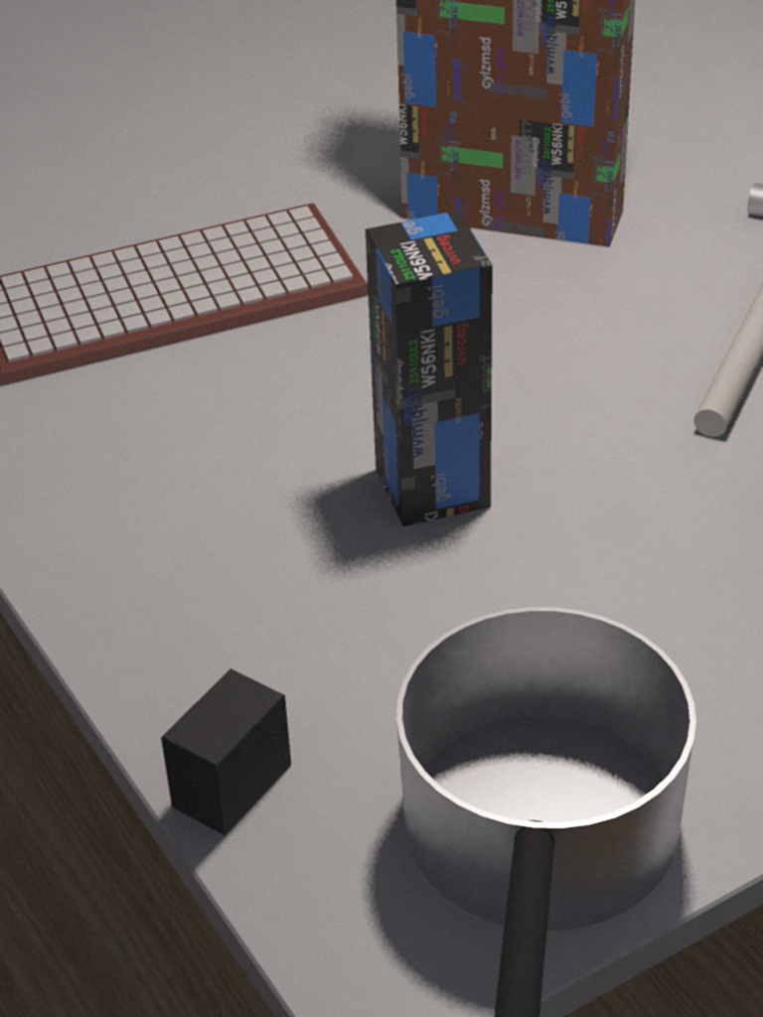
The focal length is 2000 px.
lens-to-pot @ (545, 757) distance (cm) = 123
the point at (725, 973) distance to camera (cm) = 222
deeper object, the box @ (227, 751) vs the keyboard @ (171, 291) = keyboard
the point at (654, 768) depth estimate (cm) = 122
the point at (678, 843) z-depth (cm) = 118
sensor-to-point at (551, 217) distance (cm) = 165
the point at (142, 841) camera depth (cm) = 238
